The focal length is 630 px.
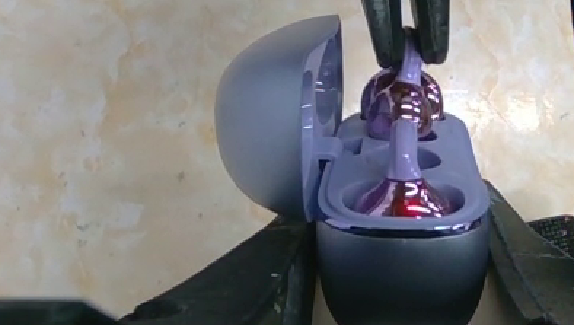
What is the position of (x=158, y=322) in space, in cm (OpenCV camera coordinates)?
(-1.3, 1.7, 7.0)

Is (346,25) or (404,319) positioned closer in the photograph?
(404,319)

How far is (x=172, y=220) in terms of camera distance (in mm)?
326

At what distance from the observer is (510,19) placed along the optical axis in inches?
13.95

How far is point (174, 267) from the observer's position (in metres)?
0.321

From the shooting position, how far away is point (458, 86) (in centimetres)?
34.4

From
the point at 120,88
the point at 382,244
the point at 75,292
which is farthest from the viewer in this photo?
the point at 120,88

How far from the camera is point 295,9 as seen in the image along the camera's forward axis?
353 millimetres

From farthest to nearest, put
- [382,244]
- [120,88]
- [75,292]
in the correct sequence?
1. [120,88]
2. [75,292]
3. [382,244]

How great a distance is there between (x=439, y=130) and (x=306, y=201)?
36 millimetres

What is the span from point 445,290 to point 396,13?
5.1 centimetres

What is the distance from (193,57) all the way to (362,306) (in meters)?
0.271

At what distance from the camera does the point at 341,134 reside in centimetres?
11.7

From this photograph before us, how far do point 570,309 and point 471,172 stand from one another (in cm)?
3.6

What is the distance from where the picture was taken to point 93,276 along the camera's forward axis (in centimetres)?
32.0

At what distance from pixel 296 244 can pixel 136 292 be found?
232mm

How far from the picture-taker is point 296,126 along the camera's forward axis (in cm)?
9.2

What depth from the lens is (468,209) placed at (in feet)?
0.303

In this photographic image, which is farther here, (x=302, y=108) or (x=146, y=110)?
(x=146, y=110)

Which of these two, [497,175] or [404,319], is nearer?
[404,319]

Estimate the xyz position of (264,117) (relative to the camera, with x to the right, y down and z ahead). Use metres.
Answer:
(-0.003, -0.007, 0.094)

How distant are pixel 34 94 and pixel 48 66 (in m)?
0.016

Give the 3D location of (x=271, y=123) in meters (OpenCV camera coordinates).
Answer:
(-0.002, -0.006, 0.093)
